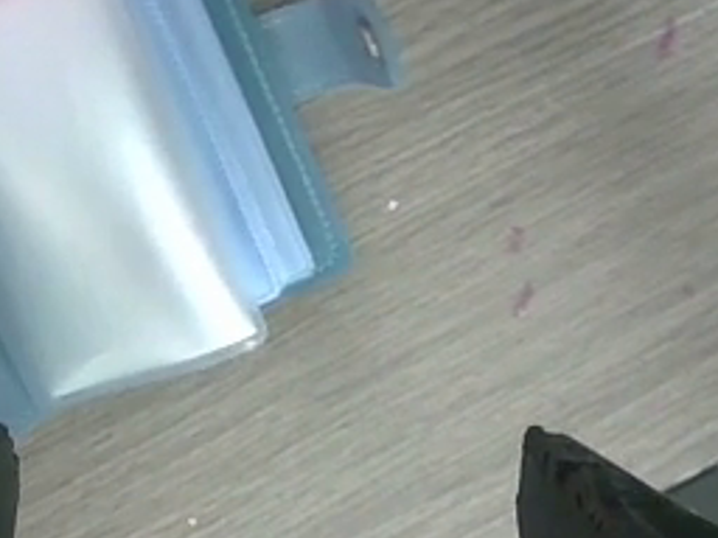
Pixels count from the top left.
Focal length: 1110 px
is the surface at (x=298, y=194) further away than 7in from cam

Yep

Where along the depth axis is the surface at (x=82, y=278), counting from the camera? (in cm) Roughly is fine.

24cm

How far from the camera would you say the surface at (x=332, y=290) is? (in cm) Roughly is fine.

27cm

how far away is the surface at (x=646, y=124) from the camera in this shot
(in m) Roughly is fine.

0.28m

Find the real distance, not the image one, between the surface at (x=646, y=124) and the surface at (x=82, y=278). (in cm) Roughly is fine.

14cm

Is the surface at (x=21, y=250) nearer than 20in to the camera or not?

Yep

